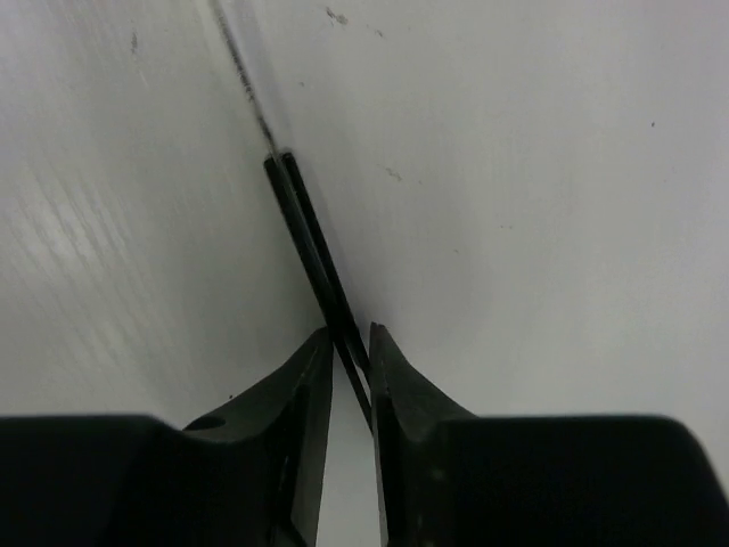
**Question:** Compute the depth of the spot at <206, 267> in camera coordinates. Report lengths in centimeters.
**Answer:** 13.6 centimeters

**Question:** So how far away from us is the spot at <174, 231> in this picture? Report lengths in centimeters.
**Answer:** 13.0 centimeters

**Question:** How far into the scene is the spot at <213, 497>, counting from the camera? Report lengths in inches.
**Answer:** 1.8 inches

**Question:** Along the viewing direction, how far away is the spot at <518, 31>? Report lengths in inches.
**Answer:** 5.3 inches

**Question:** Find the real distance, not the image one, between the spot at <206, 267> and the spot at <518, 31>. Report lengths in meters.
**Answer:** 0.118 meters

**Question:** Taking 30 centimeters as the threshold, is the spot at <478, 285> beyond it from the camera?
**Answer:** no

